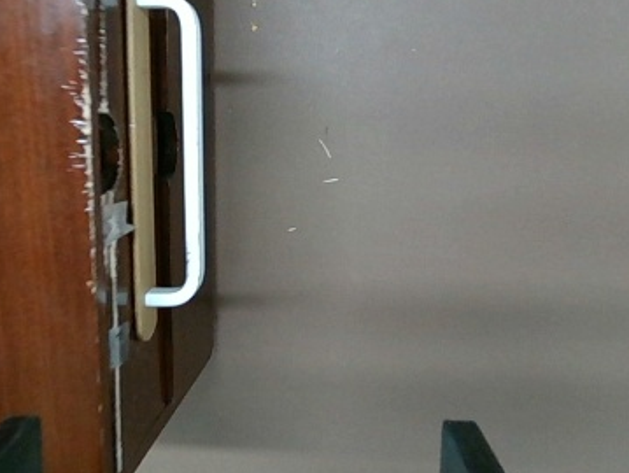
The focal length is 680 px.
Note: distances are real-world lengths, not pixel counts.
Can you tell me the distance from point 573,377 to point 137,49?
0.387 meters

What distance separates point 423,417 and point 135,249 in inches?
11.23

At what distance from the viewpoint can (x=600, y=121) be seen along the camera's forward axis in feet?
1.571

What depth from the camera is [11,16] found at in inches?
11.40

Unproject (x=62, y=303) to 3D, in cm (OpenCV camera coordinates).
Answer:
(-11.8, 3.1, 31.5)

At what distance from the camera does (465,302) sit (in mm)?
512

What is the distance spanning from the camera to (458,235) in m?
0.503

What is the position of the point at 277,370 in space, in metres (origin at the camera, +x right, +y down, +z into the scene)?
(-0.029, 0.103, 0.535)

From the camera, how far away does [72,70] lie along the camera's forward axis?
11.49 inches

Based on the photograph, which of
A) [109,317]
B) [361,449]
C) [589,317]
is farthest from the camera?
[361,449]

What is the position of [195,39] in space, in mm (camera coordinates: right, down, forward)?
(-60, -100, 335)

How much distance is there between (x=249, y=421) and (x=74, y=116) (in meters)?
0.324

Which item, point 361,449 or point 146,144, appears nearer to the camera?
point 146,144

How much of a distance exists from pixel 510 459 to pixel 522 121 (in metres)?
0.255

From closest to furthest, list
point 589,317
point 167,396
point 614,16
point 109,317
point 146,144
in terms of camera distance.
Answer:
point 109,317
point 146,144
point 167,396
point 614,16
point 589,317

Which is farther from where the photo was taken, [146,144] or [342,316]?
[342,316]

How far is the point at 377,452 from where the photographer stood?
1.776 ft

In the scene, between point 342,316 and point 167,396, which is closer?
point 167,396

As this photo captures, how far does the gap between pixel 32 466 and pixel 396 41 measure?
15.77 inches

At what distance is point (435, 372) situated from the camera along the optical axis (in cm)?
52.5

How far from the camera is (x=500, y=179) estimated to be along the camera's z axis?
493 mm

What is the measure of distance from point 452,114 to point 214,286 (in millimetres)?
220

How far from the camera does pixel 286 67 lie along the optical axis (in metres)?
0.490
